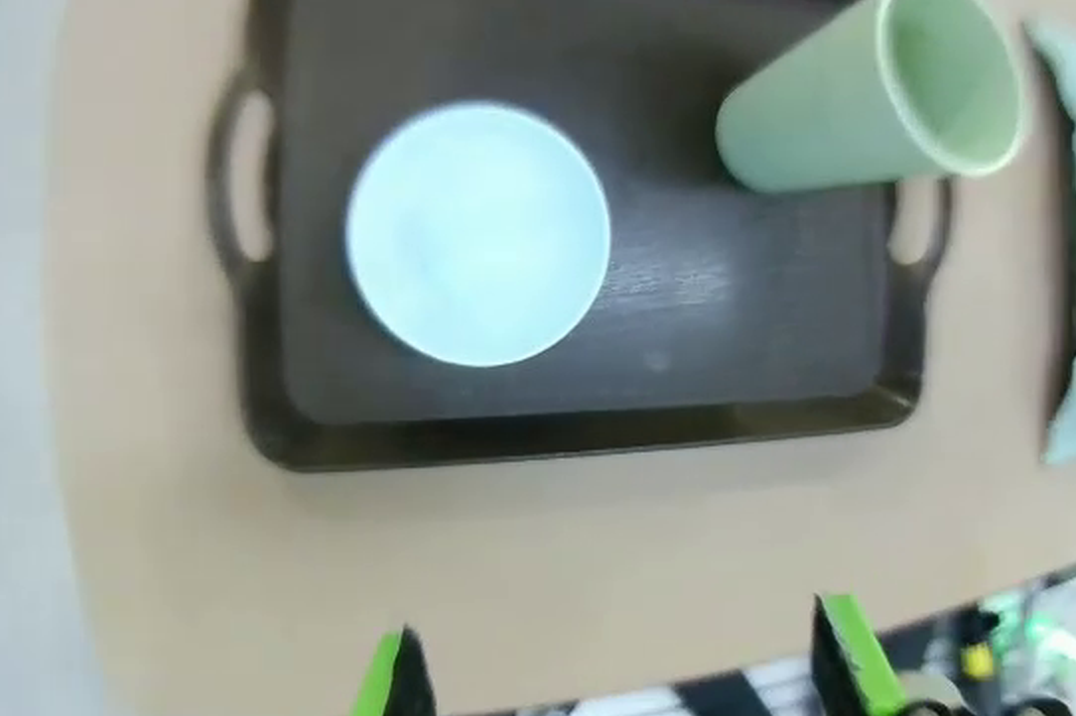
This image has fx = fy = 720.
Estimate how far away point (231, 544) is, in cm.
33.4
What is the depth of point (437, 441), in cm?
36.5
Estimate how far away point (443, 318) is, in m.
0.328
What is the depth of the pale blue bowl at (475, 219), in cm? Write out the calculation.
True size ≈ 12.4 cm
Opposite edges: (346, 235), (608, 235)
Apparent size = 608 - 346 = 262 px
Depth = focal length · true size / apparent size = 720 · 12.4 / 262 = 34.1 cm
